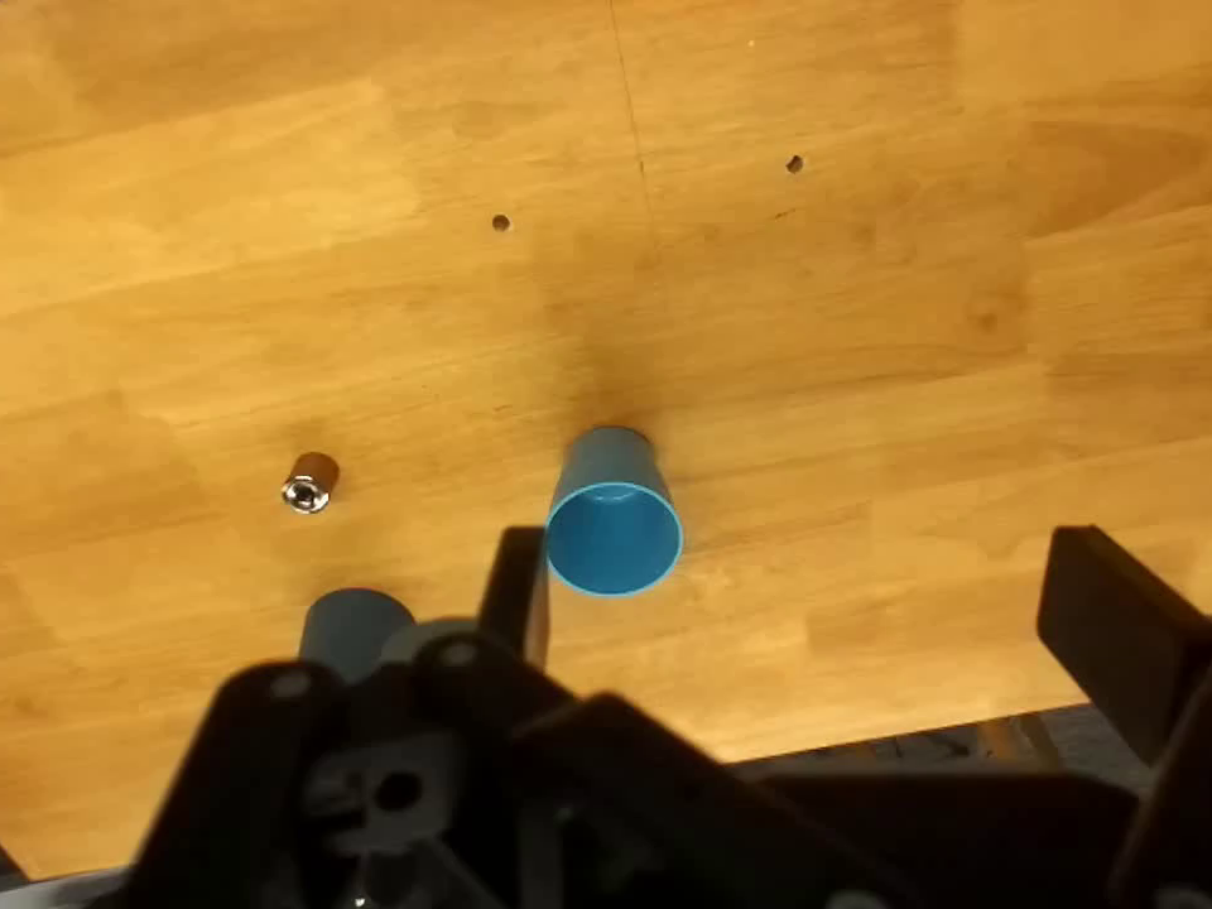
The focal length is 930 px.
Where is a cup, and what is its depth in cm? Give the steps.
Location: (614, 532)
Opposite edges: (614, 427), (614, 596)
Size in the image = 596 - 427 = 169 px
Real size ≈ 10.1 cm
Depth = focal length × real size / size in the image = 930 × 10.1 / 169 = 55.6 cm
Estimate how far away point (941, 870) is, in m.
0.083
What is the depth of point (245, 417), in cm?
55.6
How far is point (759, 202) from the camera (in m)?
0.497
